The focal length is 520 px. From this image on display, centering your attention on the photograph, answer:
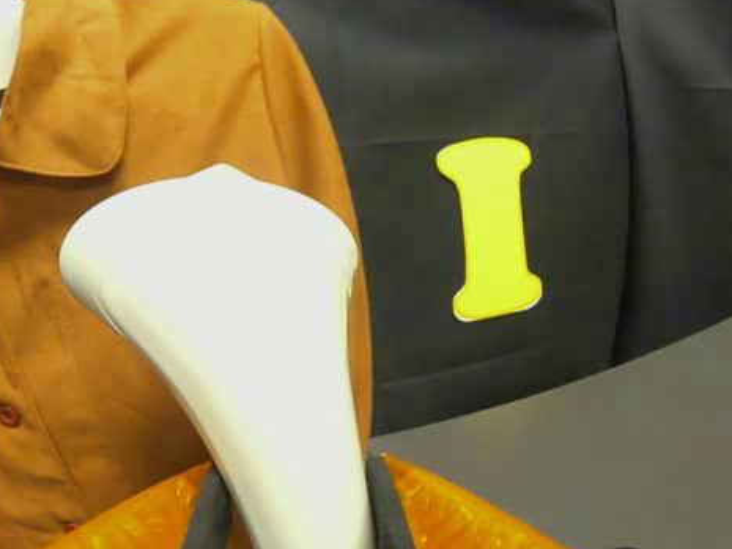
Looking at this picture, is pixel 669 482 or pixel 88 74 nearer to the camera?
pixel 88 74

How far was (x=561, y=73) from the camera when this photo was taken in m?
0.804

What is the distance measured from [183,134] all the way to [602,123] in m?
0.853

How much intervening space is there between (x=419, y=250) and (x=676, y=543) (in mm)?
603

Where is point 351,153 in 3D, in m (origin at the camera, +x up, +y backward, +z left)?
(0.196, -0.711, 0.018)

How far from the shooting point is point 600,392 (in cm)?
43.6

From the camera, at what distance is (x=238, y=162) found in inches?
9.51

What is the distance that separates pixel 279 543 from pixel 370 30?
74.9 cm

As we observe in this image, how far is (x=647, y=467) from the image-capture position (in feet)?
1.056

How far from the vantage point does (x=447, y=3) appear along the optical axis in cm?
70.9

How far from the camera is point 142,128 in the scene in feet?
0.733

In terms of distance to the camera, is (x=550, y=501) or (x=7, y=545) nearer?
(x=7, y=545)

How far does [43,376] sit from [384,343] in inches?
23.84

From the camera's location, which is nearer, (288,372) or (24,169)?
(288,372)

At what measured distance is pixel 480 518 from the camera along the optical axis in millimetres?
105

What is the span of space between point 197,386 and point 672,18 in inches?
43.57

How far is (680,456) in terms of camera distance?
1.056 feet

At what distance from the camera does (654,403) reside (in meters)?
0.399

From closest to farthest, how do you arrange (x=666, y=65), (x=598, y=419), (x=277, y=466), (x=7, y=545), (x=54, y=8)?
(x=277, y=466), (x=54, y=8), (x=7, y=545), (x=598, y=419), (x=666, y=65)

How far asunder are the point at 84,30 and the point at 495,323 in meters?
0.782

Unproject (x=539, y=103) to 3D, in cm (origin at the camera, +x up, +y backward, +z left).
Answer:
(32.6, -80.0, -30.3)

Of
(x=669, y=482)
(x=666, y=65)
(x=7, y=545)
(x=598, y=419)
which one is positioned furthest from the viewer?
(x=666, y=65)

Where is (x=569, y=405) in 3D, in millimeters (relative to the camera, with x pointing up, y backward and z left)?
(-135, -426, -185)
